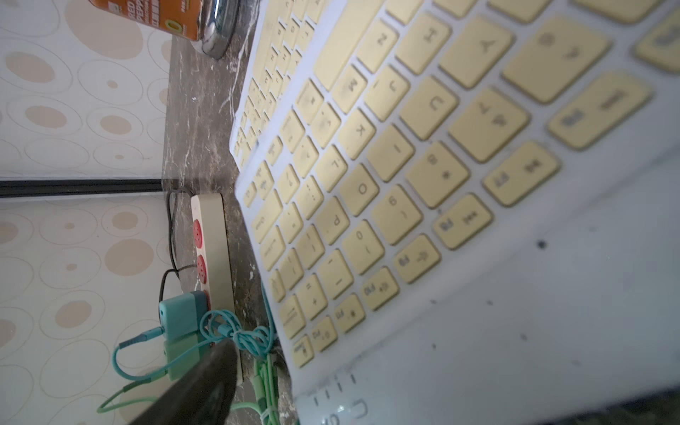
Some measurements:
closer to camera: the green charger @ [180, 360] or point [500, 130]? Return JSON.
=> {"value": "point [500, 130]"}
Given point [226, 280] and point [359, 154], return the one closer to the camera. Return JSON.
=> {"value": "point [359, 154]"}
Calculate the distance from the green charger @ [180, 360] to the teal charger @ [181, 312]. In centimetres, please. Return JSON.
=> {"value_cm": 5.0}
